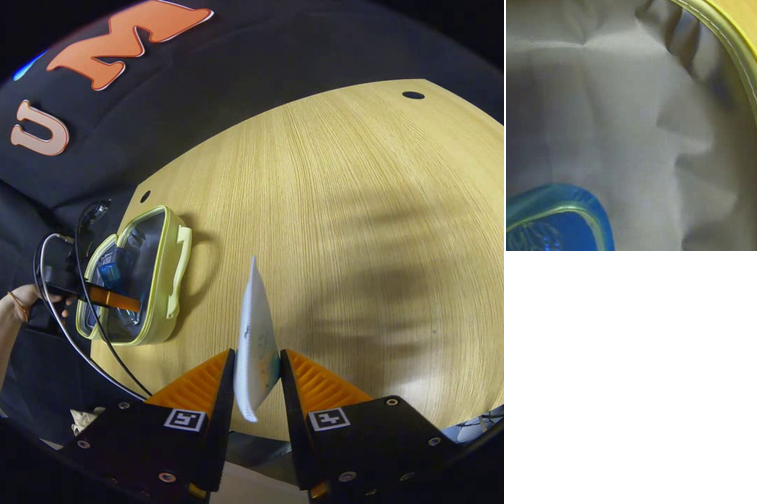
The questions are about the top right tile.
Question: How far does the camera sit from pixel (x=603, y=11)?
A) 292 millimeters B) 549 millimeters C) 82 millimeters D) 155 millimeters
Answer: D

Question: I want to know how far pixel (x=560, y=80) is from the camera.
A) 260 millimeters B) 146 millimeters
Answer: B

Question: Of the two, pixel (x=508, y=239) and pixel (x=557, y=125), which one is farther back?
A) pixel (x=557, y=125) B) pixel (x=508, y=239)
Answer: A

